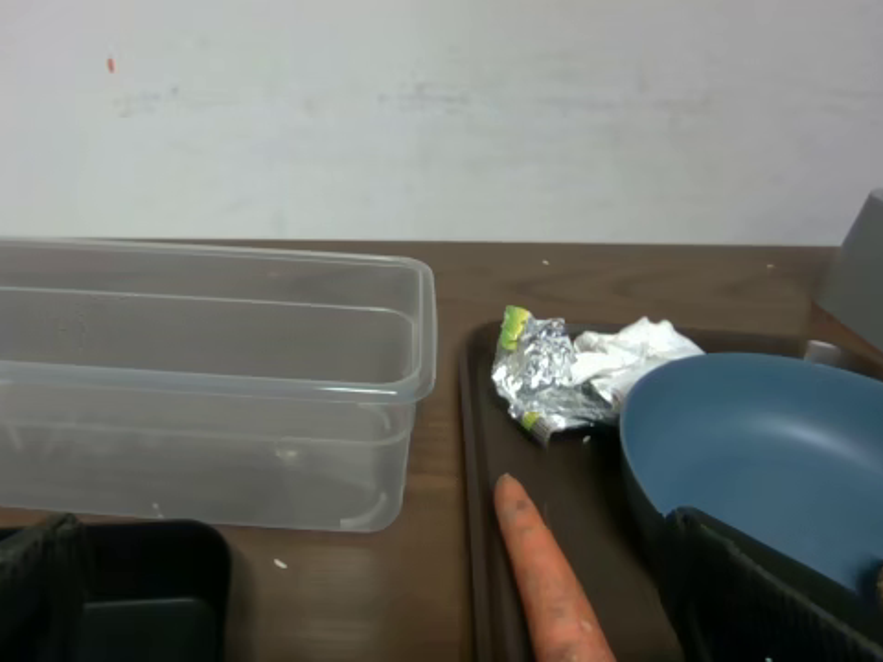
Needed: the hand-frame displacement taking the fingertips to the small orange carrot near x=567, y=637. (Unit: cm) Round it. Spell it out.
right: eight centimetres, down: thirteen centimetres and forward: eight centimetres
Euclidean distance, fingertips → the dark blue bowl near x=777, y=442 in cm? Round it. Spell it out.
thirty-five centimetres
